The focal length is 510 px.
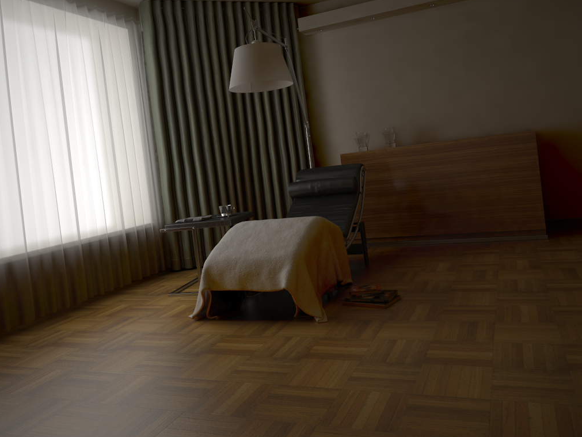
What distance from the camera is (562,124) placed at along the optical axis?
439cm

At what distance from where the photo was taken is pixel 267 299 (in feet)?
11.0

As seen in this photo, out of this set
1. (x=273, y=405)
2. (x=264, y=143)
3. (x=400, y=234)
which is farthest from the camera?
(x=264, y=143)

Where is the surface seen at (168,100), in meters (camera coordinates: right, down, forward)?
(-1.11, -1.07, 4.54)

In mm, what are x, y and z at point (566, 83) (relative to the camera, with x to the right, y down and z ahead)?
(2390, -1167, 4325)

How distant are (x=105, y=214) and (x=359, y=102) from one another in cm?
265

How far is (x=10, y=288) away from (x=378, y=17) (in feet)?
12.6

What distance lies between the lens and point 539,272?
3.22m

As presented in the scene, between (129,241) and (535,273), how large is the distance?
10.1ft

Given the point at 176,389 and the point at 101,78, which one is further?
the point at 101,78

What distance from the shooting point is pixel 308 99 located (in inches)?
207

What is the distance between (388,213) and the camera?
466 cm

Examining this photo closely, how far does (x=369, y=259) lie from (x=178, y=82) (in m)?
2.32

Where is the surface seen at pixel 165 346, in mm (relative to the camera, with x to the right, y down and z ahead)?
(-645, 653, 2685)

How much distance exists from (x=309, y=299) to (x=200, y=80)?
267cm

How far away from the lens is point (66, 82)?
12.1 ft

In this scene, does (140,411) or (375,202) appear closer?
(140,411)

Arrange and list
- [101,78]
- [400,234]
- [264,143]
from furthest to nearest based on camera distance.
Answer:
1. [264,143]
2. [400,234]
3. [101,78]

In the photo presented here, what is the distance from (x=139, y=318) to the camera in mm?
3288

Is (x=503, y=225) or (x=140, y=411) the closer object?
(x=140, y=411)

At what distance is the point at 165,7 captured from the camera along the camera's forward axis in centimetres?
448

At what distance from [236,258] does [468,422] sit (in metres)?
1.62

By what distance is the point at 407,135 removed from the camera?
492 centimetres
